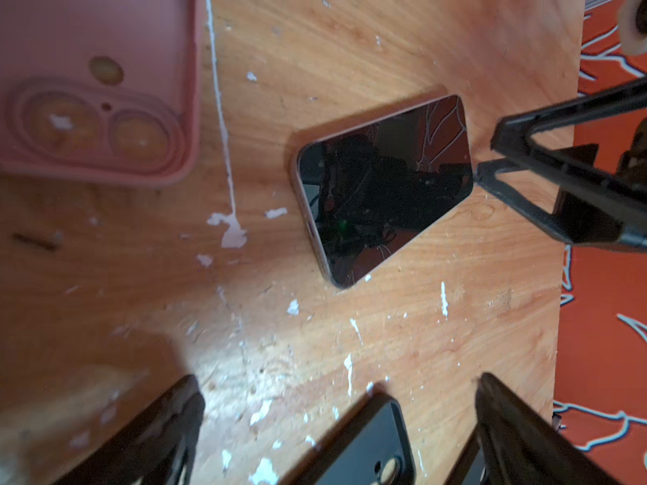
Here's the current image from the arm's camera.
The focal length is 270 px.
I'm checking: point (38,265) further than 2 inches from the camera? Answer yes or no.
Yes
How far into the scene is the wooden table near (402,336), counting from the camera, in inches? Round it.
7 inches
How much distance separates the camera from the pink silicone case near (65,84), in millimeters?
80 millimeters
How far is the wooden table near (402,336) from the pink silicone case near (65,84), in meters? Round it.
0.19 meters
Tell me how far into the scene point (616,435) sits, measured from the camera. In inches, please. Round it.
18 inches
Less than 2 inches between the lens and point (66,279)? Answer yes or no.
No
